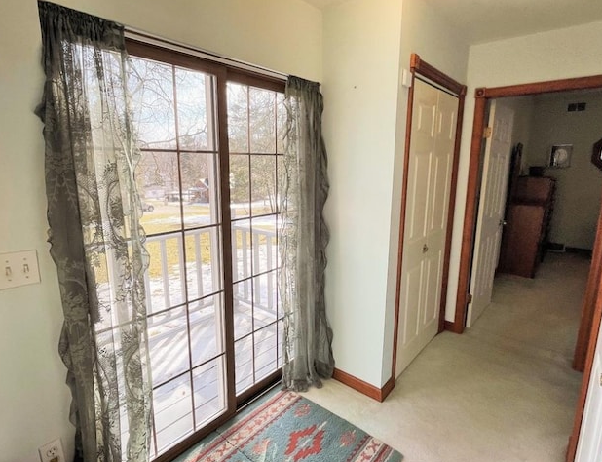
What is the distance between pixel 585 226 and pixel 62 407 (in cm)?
727

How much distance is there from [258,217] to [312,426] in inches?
50.2

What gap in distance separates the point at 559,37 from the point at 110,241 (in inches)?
121

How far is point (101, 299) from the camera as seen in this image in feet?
4.23

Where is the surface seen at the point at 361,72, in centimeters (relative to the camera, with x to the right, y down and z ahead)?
(35, -92, 194)

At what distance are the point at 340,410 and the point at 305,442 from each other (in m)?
0.34

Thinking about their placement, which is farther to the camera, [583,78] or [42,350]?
[583,78]

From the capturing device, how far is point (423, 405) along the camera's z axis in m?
2.16

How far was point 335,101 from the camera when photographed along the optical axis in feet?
6.84

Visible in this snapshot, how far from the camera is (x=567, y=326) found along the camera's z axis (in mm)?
3226

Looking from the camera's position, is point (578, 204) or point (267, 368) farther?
point (578, 204)

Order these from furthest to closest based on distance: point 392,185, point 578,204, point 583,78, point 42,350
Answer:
point 578,204, point 583,78, point 392,185, point 42,350

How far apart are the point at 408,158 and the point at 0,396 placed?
2158 millimetres

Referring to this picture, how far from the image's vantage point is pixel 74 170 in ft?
3.75

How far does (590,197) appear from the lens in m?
5.53

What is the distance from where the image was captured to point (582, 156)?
18.0 ft

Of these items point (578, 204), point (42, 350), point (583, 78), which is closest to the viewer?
point (42, 350)

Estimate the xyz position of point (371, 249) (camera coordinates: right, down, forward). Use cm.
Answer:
(44, 11, 208)

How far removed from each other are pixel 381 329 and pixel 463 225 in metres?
1.36

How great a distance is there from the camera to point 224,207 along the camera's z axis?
5.74 ft

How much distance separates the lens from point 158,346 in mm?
1702

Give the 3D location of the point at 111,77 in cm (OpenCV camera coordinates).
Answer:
(-68, -55, 120)
